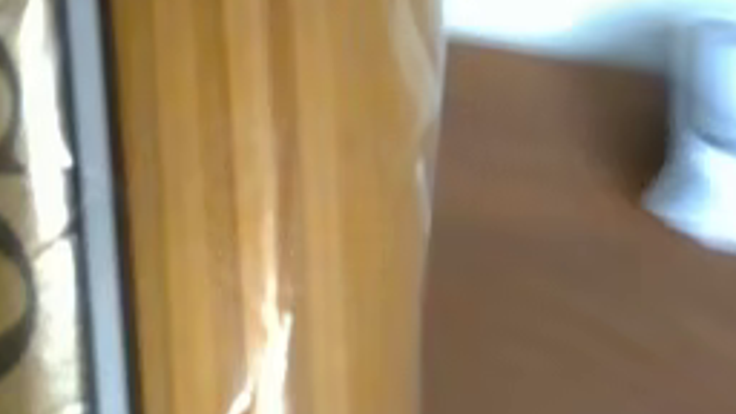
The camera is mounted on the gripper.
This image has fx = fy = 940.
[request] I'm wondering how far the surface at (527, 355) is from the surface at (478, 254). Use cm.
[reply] 6.9 cm
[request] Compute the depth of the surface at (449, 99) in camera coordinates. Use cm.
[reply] 68.9 cm
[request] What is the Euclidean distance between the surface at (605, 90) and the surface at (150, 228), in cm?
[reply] 70.4 cm
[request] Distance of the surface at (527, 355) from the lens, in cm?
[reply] 61.5 cm
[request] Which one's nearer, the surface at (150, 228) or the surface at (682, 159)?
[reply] the surface at (150, 228)
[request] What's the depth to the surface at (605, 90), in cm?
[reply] 72.8 cm
